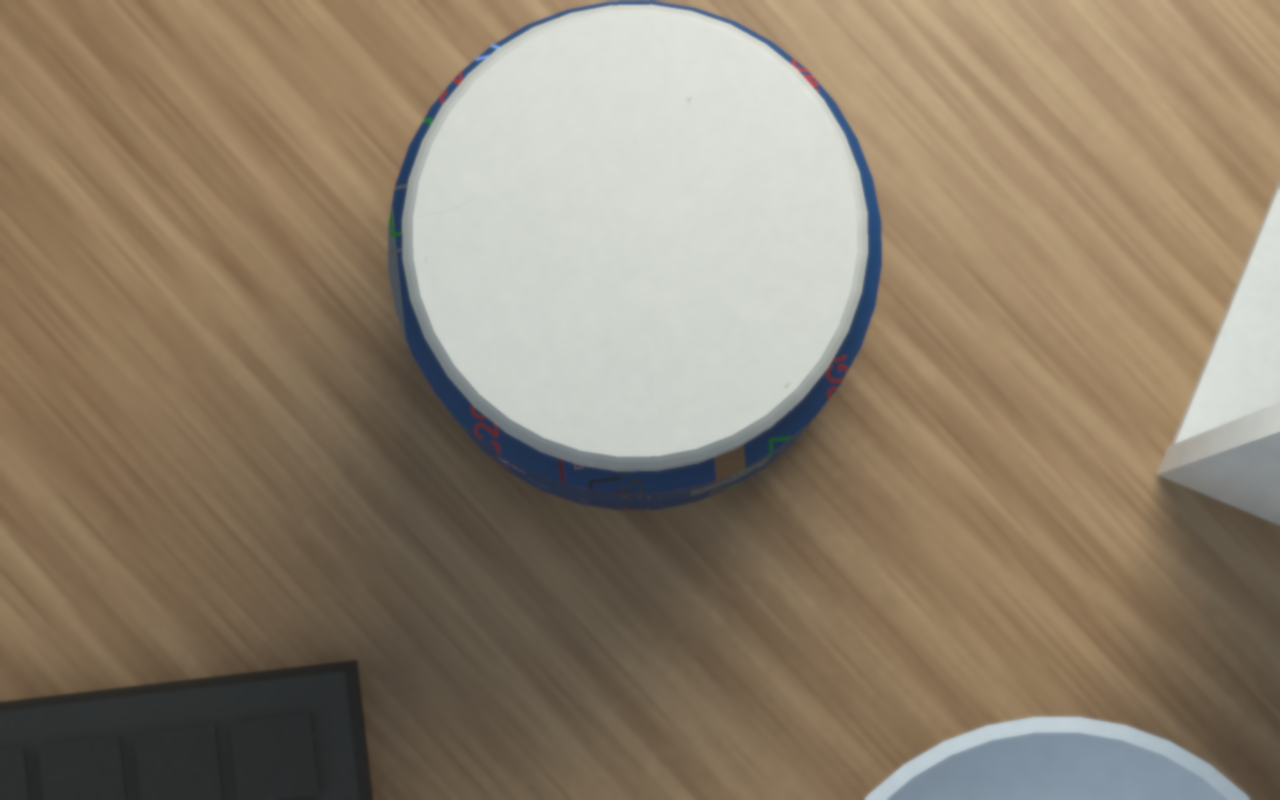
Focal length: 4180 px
**Question:** Let me know the depth of the spot at (839, 395). Give it in millimeters. Spell it out.
**Answer:** eight hundred forty-seven millimetres

**Question:** What distance separates the jar at (634, 252) from the camera in millimeters? Spell it out.
**Answer:** seven hundred thirty-three millimetres

**Question:** Estimate how far from the lens the spot at (759, 26) is. Give it in millimeters. Spell it out.
**Answer:** eight hundred fifty-one millimetres

**Question:** Give me the direct distance from the spot at (827, 634) to the jar at (634, 252). Give it in millimeters. Spell it out.
**Answer:** one hundred thirty-eight millimetres

**Question:** dist the spot at (721, 376) to the spot at (839, 395) in millimeters? Spell it out.
**Answer:** one hundred eighteen millimetres

**Question:** How far does the camera sit from the spot at (721, 376) in millimeters? Spell it out.
**Answer:** seven hundred thirty-two millimetres

**Question:** Under 1500 millimetres from the camera, the spot at (684, 194)?
**Answer:** yes

**Question:** What's the range from the camera to the spot at (1063, 759) in millimeters? Spell it out.
**Answer:** eight hundred twenty-five millimetres

